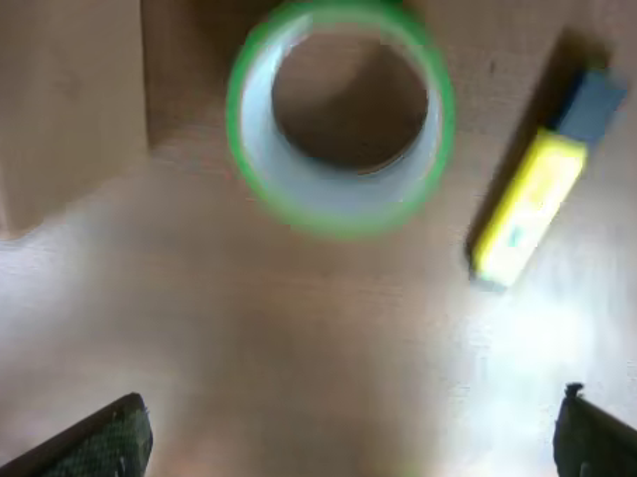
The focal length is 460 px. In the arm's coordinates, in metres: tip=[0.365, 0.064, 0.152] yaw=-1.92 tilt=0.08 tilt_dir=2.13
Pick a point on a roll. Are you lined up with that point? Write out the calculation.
Roll: at (337, 204)
Spot straight below the gripper: (371, 173)
Offset right in the picture: about -0.016 m
Offset up in the picture: about -0.007 m
Picture right, in the arm's axes = (cos(yaw), sin(yaw)) = (cos(-1.92), sin(-1.92)) = (-0.342, -0.940)
Picture up, in the arm's axes = (-sin(yaw), cos(yaw)) = (0.940, -0.342)
Move = offset right * picture right + offset up * picture up = -0.016 * (-0.342, -0.940) + (-0.007) * (0.940, -0.342) = (-0.001, 0.017) m
Goal = tip + move = (0.365, 0.064) + (-0.001, 0.017) = (0.364, 0.081) m
Distance to move = sqrt((-0.001)^2 + 0.017^2) = 0.017 m
Lined up (within 0.02 m)? 0.017 < 0.02, so yes
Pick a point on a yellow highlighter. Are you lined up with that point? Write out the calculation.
Yellow highlighter: at (552, 166)
Spot straight below the gripper: (371, 173)
Offset right in the picture: about 0.085 m
Offset up in the picture: about 0.010 m
Picture right, in the arm's axes = (cos(yaw), sin(yaw)) = (cos(-1.92), sin(-1.92)) = (-0.342, -0.940)
Picture up, in the arm's axes = (-sin(yaw), cos(yaw)) = (0.940, -0.342)
Move = offset right * picture right + offset up * picture up = 0.085 * (-0.342, -0.940) + 0.010 * (0.940, -0.342) = (-0.020, -0.083) m
Goal = tip + move = (0.365, 0.064) + (-0.020, -0.083) = (0.345, -0.019) m
Distance to move = sqrt((-0.020)^2 + (-0.083)^2) = 0.085 m
Lined up (within 0.02 m)? 0.085 >= 0.02, so no
